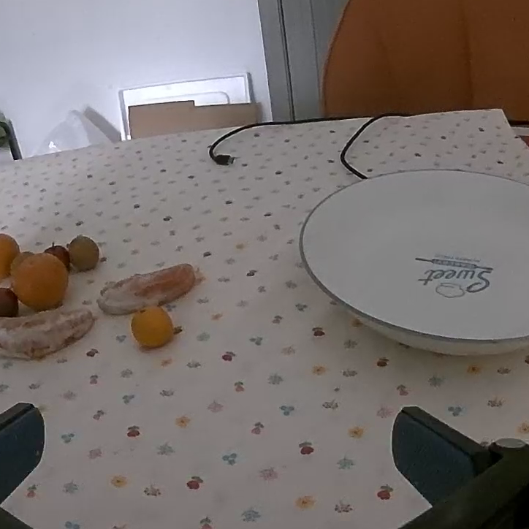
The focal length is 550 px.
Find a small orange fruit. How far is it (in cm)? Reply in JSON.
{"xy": [43, 279], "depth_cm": 37.3}
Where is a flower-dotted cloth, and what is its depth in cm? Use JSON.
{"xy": [237, 440], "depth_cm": 26.4}
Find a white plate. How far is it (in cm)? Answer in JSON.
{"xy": [448, 262], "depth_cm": 35.1}
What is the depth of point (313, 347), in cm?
31.3
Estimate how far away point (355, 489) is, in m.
0.23
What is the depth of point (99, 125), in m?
1.89
